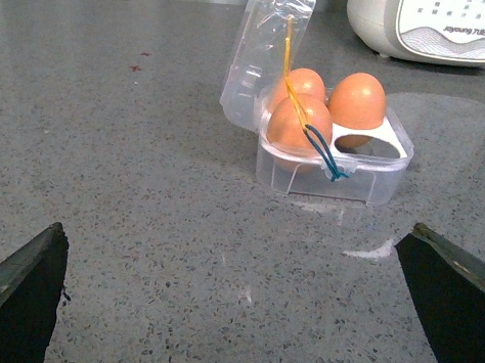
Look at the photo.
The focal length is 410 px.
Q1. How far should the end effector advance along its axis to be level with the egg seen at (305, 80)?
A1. 20.2cm.

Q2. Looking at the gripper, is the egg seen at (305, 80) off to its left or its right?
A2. Right.

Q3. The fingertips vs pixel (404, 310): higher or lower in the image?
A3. Higher.

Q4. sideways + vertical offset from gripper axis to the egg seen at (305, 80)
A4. 7.0cm to the right and 3.2cm down.

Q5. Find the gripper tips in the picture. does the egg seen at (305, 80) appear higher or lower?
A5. Higher.

